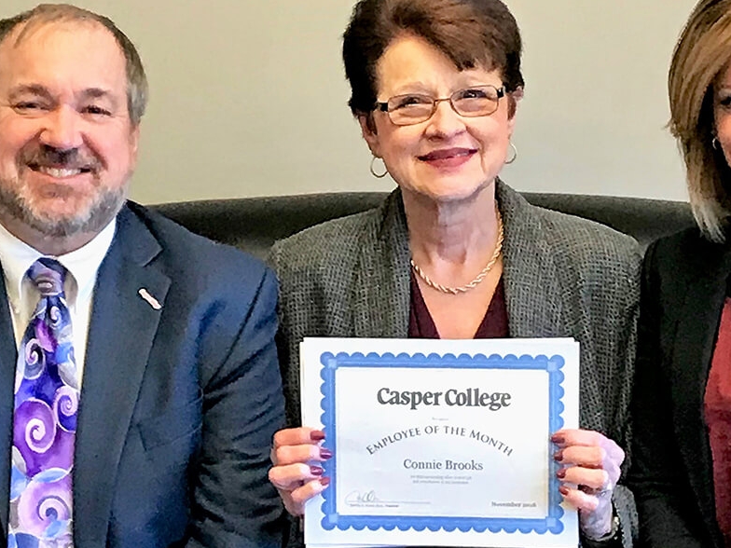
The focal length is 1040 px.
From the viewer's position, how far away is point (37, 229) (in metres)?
1.57

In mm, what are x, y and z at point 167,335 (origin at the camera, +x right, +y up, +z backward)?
(-304, -95, -1606)

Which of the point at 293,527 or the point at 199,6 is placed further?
the point at 199,6

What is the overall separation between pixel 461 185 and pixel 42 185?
25.3 inches

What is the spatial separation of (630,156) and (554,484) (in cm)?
111

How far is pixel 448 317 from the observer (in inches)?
70.0

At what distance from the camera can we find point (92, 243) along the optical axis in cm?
163

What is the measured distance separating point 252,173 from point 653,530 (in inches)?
50.3

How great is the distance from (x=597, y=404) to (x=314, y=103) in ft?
3.47

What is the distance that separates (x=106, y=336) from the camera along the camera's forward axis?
1.58m

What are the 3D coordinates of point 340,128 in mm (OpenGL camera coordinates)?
(-58, 343, -2447)

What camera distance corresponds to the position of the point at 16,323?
1597 millimetres

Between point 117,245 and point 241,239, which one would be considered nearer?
point 117,245

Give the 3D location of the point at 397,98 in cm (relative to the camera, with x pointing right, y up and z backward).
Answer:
(5, 28, -168)

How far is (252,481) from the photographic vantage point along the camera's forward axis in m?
1.64

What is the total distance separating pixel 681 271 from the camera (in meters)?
1.68

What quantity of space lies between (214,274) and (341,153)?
34.4 inches

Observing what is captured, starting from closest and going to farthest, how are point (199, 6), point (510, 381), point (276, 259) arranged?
1. point (510, 381)
2. point (276, 259)
3. point (199, 6)

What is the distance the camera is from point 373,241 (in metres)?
1.84

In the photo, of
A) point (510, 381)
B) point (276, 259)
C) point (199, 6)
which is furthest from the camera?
point (199, 6)

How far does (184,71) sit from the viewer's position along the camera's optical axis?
2421 mm

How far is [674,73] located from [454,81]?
352 millimetres
